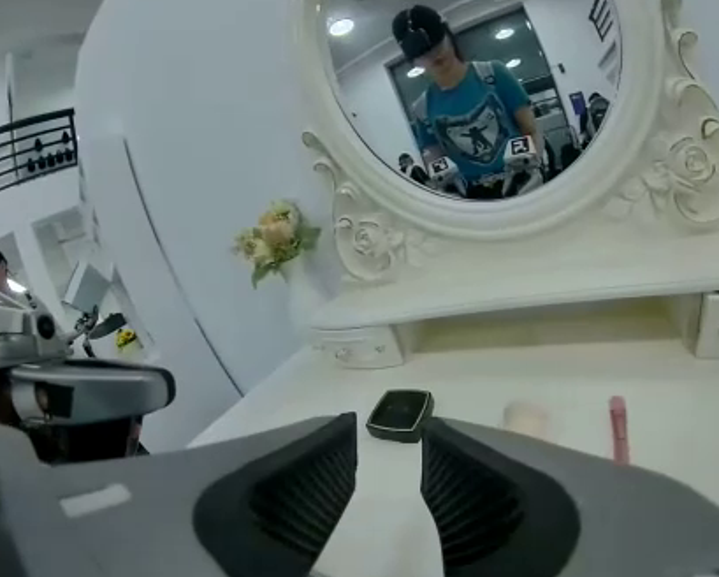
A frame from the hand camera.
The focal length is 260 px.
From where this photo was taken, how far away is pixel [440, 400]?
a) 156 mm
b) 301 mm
b
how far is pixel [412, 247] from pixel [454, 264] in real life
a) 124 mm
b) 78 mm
b
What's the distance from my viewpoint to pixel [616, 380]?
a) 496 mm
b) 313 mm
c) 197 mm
c
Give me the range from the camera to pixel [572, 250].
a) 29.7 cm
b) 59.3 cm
a
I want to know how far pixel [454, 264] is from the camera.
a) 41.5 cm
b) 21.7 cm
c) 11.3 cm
a
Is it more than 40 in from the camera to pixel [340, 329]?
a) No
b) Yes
a
